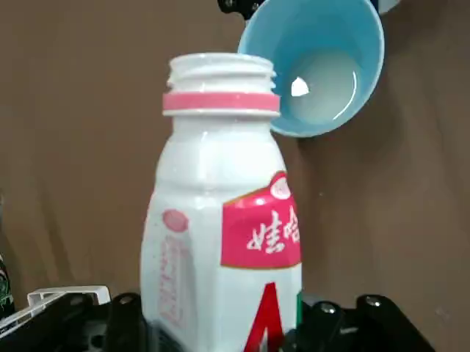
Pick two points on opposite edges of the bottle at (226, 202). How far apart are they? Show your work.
Actual size ≈ 4.8 cm
Opposite edges: (150, 202), (294, 202)
Apparent size = 294 - 150 = 144 px
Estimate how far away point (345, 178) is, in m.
0.22
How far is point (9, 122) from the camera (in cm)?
36.6
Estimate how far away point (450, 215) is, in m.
0.20
